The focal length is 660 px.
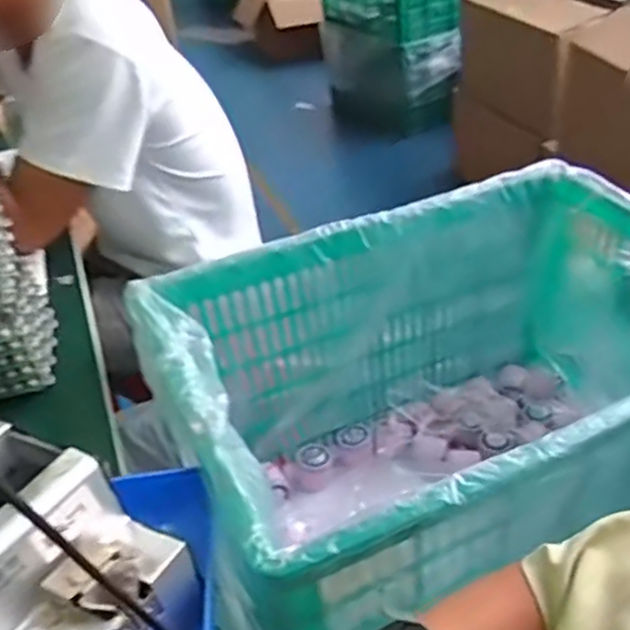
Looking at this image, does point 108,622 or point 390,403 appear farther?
point 390,403

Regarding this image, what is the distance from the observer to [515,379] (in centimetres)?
116.1

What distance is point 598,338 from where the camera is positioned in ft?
3.23

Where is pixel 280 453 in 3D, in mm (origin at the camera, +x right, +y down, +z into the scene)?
(-53, 216, 1018)

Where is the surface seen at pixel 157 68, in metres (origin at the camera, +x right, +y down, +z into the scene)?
(-0.212, -0.337, 1.026)

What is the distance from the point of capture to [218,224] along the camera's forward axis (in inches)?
46.49

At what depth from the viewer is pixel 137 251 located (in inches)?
47.15

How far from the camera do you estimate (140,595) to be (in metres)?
0.45

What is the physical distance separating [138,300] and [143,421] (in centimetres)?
14.9

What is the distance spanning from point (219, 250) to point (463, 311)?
43.5 centimetres

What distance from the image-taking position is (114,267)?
4.354ft

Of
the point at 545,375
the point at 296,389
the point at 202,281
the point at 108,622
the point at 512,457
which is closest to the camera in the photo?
the point at 108,622

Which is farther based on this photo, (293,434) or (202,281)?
(293,434)

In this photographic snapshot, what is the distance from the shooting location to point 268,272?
880mm

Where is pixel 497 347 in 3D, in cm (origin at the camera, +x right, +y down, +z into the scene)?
(32.3, 5.6, 113.3)

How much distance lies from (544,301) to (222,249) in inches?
21.90

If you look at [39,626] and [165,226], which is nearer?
[39,626]

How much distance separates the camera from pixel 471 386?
1.10 meters

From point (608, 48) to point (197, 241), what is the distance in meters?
1.73

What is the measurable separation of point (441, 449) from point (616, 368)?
301mm

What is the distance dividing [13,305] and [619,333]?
793 millimetres

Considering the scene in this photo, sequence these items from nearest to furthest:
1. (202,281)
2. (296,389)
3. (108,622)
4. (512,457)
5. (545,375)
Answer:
1. (108,622)
2. (512,457)
3. (202,281)
4. (296,389)
5. (545,375)

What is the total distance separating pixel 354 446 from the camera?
105.9 centimetres
